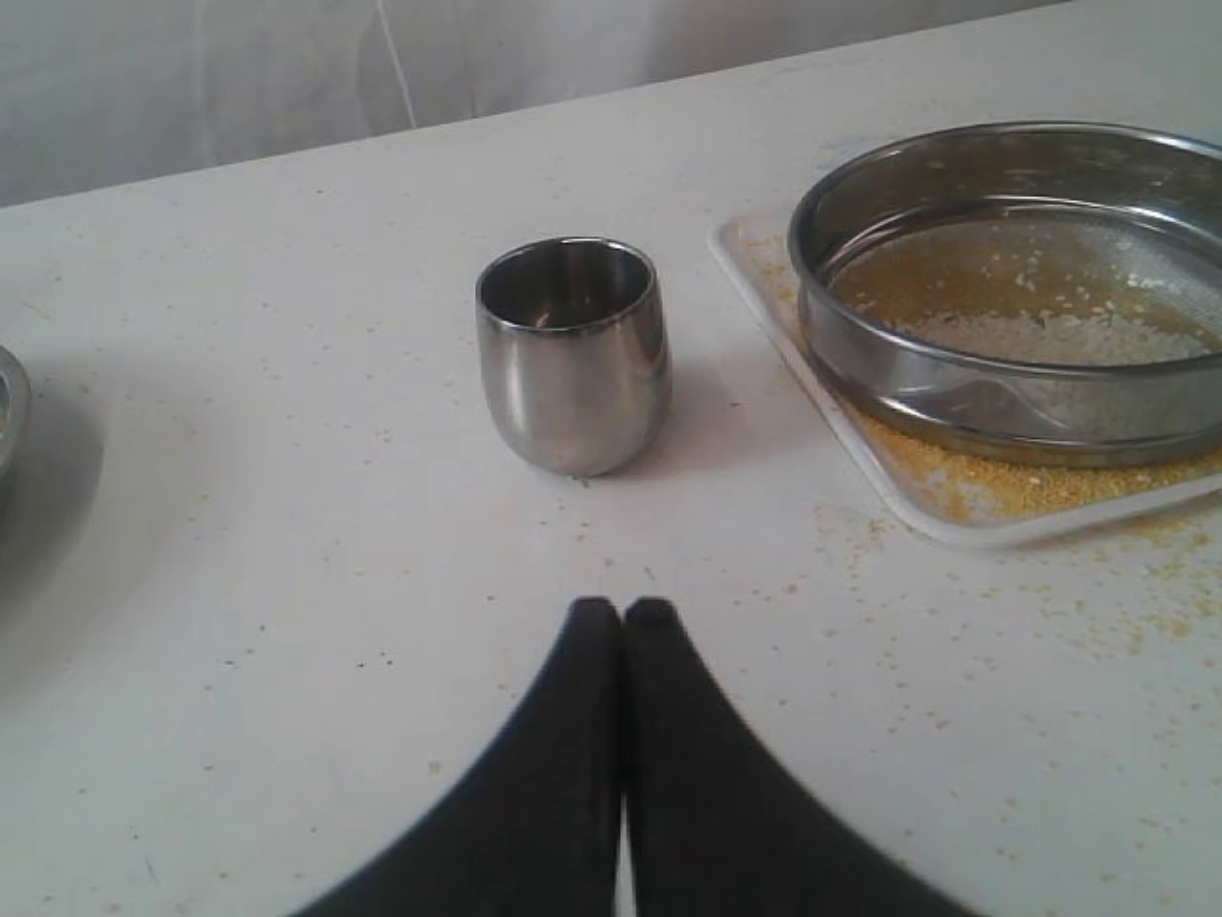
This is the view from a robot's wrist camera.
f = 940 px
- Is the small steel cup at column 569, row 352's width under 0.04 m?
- Nope.
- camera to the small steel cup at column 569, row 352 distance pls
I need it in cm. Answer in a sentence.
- In camera coordinates, the small steel cup at column 569, row 352 has a depth of 32.1 cm.
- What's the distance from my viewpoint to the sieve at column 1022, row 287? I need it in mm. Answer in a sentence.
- Seen from the camera, the sieve at column 1022, row 287 lies at a depth of 441 mm.
